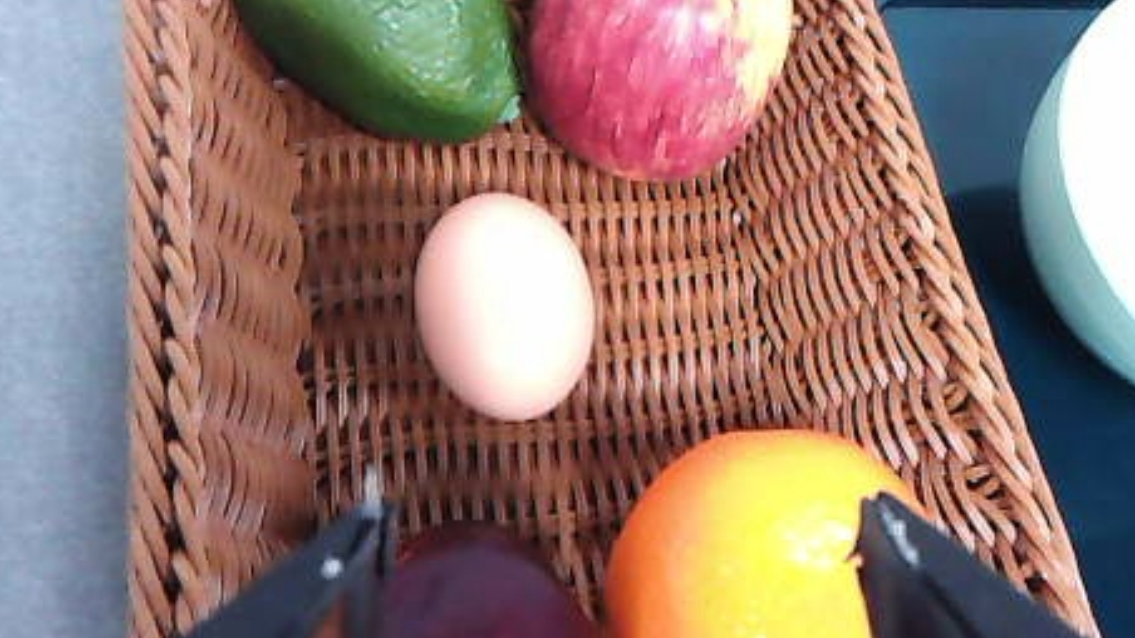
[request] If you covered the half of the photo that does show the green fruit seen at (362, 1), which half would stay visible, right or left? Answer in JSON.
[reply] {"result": "right"}
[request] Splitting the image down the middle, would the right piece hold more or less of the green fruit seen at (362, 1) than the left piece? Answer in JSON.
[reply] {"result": "less"}
